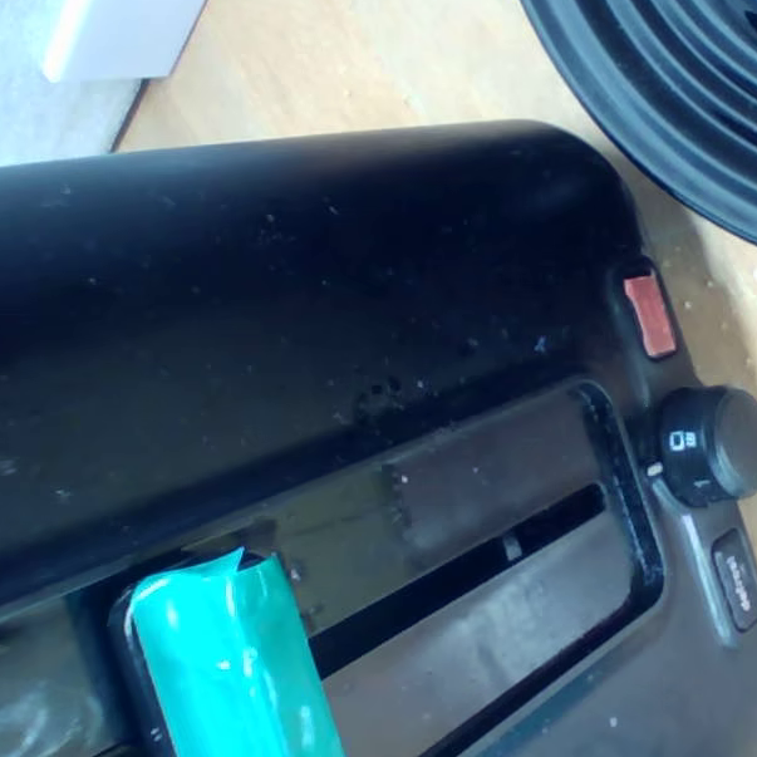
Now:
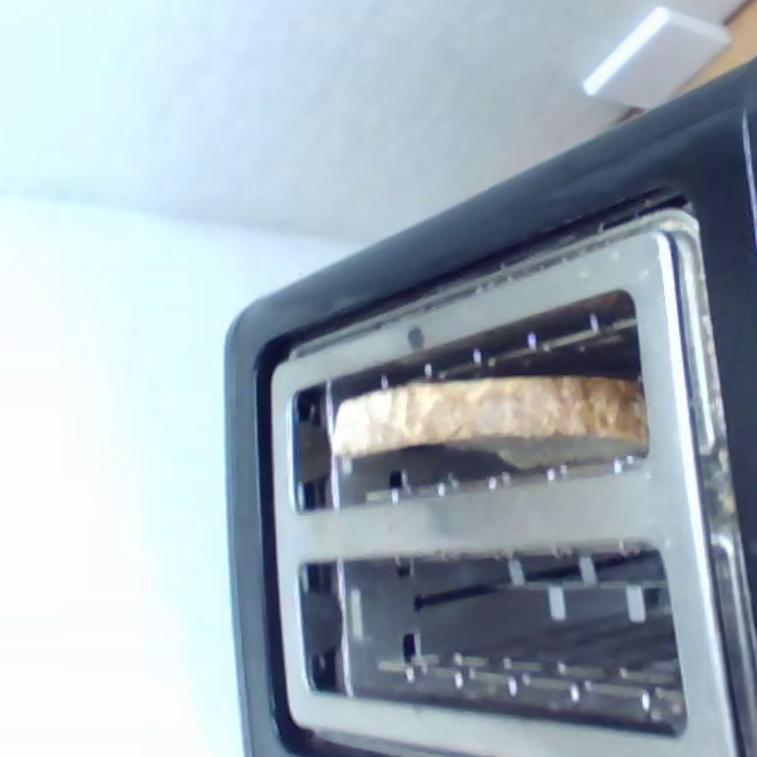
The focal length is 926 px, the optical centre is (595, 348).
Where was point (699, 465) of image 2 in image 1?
out of view
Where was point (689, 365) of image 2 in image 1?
out of view
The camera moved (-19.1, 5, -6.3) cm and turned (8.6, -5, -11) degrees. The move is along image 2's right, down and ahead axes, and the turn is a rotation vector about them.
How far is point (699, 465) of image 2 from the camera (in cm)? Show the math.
Same point in image 1: out of view, so can't triangulate
Depth ≈ 23.2 cm
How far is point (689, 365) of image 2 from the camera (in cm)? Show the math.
Same point in image 1: out of view, so can't triangulate
Depth ≈ 23.7 cm
